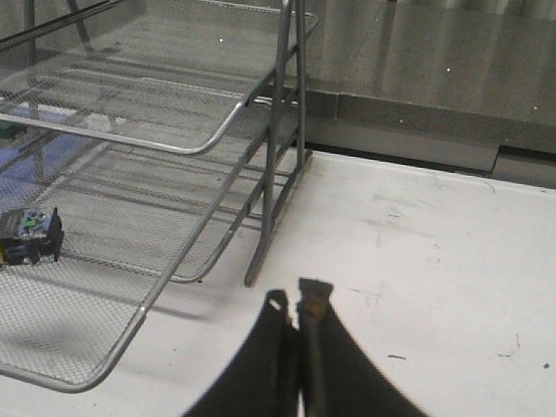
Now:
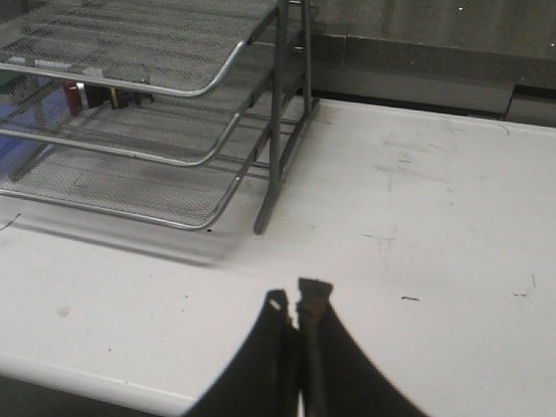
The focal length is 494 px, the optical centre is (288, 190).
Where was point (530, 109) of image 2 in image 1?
[515, 167]
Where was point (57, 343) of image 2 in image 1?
[43, 395]
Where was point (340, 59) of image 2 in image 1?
[333, 114]
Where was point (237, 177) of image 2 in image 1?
[230, 229]
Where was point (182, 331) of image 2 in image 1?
[169, 385]
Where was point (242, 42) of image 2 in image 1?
[241, 103]
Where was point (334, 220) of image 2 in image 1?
[323, 274]
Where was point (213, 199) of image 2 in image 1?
[206, 251]
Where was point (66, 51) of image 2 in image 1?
[70, 105]
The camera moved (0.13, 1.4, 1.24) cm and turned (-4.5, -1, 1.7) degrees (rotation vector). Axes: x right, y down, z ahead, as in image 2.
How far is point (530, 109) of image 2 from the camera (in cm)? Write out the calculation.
Same point in image 1: (515, 167)
Lens distortion: small
With the camera's turn undone = (515, 167) rotated by (4.5, 1, -1.7) degrees = (526, 121)
Shift in y = 121 - 109 = 12 px
Pixels from centre = 121 - 190 = -69 px
Depth = (focal length × move down - pixels from centre × move ahead) / shift = (494 × 1.4 - (-69) × 1.24) / 12 = (691.6 - (-85.56)) / 12 = 777.16 / 12 = 64.8 cm
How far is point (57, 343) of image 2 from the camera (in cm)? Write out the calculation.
Same point in image 1: (43, 395)
Lens distortion: small
With the camera's turn undone = (43, 395) rotated by (4.5, 1, -1.7) degrees = (66, 356)
Shift in y = 356 - 343 = 13 px
Pixels from centre = 356 - 190 = 166 px
Depth = (focal length × move down - pixels from centre × move ahead) / shift = (494 × 1.4 - 166 × 1.24) / 13 = (691.6 - 205.84) / 13 = 485.76 / 13 = 37.4 cm
